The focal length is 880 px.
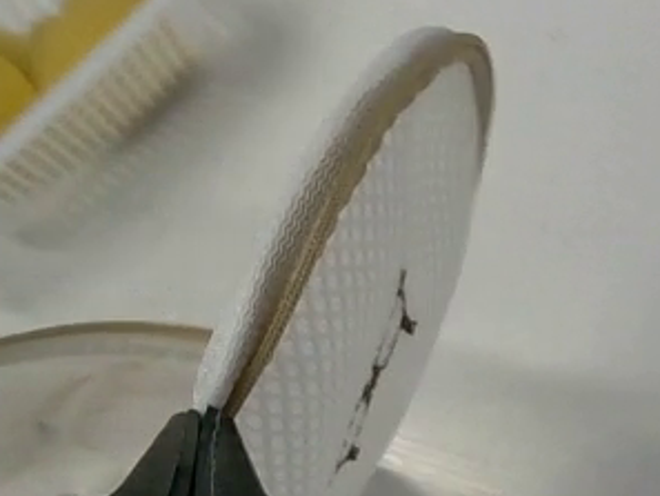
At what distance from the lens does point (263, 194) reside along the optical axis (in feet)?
1.819

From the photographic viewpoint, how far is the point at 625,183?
0.489 metres

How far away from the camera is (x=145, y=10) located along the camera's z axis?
1.657ft

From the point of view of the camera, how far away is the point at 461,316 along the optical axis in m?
0.483

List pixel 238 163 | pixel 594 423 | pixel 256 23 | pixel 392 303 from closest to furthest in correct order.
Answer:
1. pixel 392 303
2. pixel 594 423
3. pixel 238 163
4. pixel 256 23

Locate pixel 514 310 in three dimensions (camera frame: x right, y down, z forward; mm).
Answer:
(97, 34, 476)

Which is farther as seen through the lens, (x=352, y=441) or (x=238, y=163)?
(x=238, y=163)

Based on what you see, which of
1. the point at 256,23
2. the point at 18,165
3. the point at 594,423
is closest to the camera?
the point at 594,423

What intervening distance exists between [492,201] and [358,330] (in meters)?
0.346

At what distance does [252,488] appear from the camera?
0.347 feet

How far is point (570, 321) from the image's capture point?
1.526 ft

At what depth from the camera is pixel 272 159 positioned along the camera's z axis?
1.848 feet

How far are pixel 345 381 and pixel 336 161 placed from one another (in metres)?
0.054

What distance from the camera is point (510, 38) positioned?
21.56 inches

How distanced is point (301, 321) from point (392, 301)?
0.132 feet

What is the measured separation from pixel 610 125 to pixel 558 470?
193 millimetres

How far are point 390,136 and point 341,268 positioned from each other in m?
0.024

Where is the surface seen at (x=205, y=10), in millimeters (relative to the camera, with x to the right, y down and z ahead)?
(-90, -168, 633)

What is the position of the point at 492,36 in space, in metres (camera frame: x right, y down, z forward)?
(0.096, -0.126, 0.552)

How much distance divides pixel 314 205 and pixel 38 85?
1.766ft

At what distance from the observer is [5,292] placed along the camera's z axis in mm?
585

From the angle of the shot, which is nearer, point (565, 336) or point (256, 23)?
point (565, 336)
